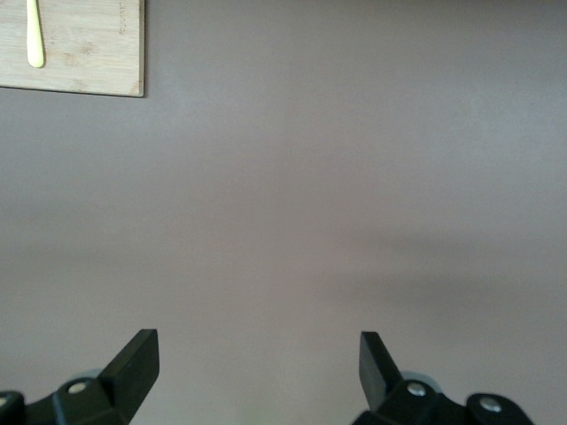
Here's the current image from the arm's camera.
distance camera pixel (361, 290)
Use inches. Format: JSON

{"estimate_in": 23.4}

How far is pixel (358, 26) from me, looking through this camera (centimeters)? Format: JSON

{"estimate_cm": 51.6}

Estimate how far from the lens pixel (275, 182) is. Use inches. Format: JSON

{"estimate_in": 22.3}

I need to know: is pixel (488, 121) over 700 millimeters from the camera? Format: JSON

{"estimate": false}

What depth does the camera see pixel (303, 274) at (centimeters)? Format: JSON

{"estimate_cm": 59.3}

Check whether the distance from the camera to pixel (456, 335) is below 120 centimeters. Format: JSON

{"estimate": true}

